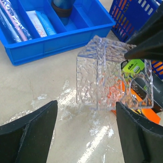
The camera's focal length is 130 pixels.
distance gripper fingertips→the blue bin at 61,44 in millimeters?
The gap between the jaw tips and the blue bin at 61,44 is about 290 millimetres.
